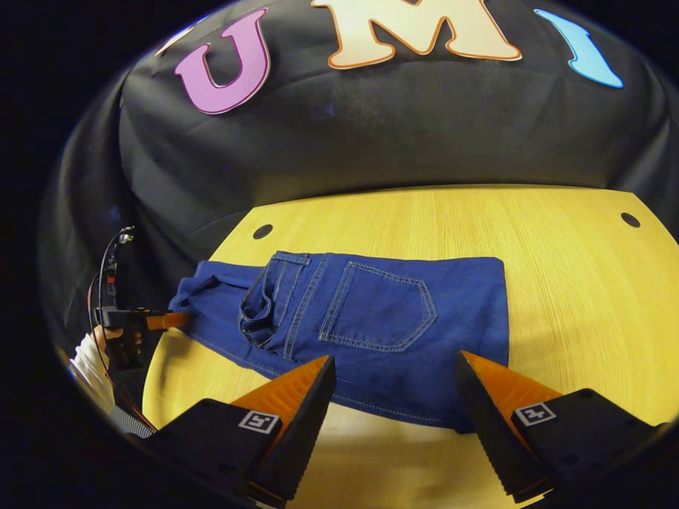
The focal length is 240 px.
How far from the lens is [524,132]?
299 millimetres

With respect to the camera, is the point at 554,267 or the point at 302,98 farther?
the point at 302,98

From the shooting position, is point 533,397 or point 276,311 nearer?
point 533,397

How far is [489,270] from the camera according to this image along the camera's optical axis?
10.08 inches

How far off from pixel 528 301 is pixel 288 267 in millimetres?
347

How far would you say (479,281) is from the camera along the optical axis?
25.2 centimetres

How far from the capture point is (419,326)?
0.246 meters

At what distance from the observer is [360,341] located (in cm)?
25.5

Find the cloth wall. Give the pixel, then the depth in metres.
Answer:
(392, 127), 0.398 metres

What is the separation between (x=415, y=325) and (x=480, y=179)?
41.1 centimetres

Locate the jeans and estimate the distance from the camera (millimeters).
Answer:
(392, 320), 262 millimeters

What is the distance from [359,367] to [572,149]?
610 millimetres

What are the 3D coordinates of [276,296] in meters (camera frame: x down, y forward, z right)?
(0.067, 0.327, -0.093)

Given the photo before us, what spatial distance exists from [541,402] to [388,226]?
0.425m

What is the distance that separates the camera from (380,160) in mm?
478

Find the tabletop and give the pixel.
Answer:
(600, 305)

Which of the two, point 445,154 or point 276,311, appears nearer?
point 276,311

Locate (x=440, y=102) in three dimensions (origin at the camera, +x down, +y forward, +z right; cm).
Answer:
(-32.2, 32.1, 16.3)

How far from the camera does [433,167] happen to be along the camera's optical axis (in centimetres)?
45.3

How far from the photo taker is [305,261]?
13.92 inches
